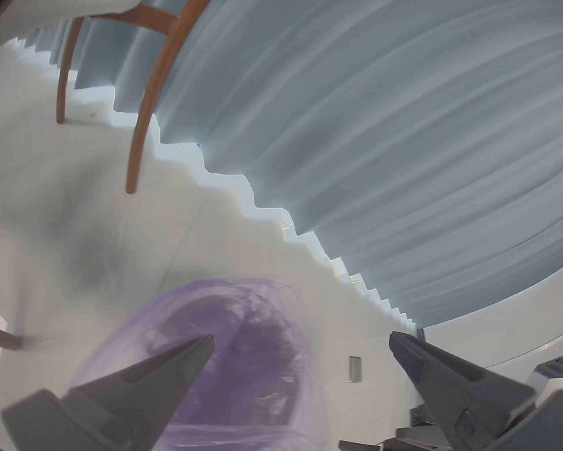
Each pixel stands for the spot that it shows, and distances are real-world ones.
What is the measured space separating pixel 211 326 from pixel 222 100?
568mm

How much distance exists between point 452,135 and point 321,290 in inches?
29.08

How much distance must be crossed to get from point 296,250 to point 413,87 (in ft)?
2.189

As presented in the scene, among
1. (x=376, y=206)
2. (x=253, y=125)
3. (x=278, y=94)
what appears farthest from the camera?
(x=376, y=206)

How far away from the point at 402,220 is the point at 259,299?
2.090ft

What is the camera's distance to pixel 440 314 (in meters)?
1.176

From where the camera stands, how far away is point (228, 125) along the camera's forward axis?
491 millimetres

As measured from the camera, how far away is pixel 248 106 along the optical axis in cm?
43.7

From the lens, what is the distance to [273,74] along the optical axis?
385mm

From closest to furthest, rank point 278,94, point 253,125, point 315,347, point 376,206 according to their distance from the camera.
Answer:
point 278,94
point 253,125
point 315,347
point 376,206

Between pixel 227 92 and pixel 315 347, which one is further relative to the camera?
pixel 315 347

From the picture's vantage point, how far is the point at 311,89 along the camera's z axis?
424mm

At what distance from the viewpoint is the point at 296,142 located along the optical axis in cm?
55.2

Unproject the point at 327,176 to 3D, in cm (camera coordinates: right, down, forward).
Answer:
(16.0, -17.5, 64.6)

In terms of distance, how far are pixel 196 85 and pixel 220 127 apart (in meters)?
0.141

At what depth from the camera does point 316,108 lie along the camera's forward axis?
1.615 feet

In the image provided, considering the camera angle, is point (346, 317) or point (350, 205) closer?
point (350, 205)

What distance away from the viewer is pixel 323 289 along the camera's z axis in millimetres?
769

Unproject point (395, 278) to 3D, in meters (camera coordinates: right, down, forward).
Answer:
(0.661, 0.302, 0.939)

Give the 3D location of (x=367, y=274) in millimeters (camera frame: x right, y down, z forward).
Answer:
(484, 276, 970)

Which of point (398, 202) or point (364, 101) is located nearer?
point (364, 101)

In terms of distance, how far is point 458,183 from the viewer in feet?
1.617

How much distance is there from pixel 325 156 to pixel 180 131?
0.437m
